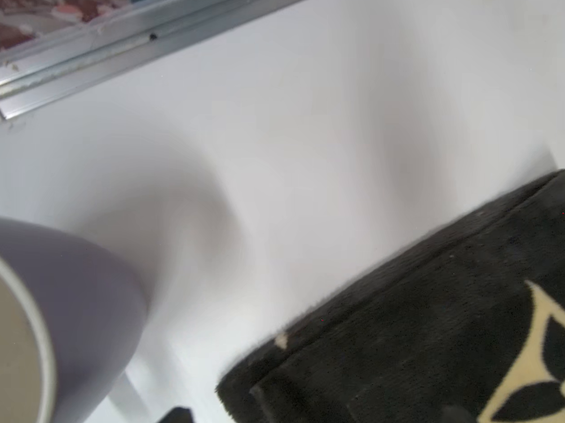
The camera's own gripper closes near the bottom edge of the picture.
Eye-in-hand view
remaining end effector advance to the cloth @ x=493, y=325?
Approximately 10.5cm.
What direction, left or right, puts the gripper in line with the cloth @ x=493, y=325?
Right.
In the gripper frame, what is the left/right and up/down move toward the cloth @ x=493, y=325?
Right: 12.0cm and down: 5.3cm.
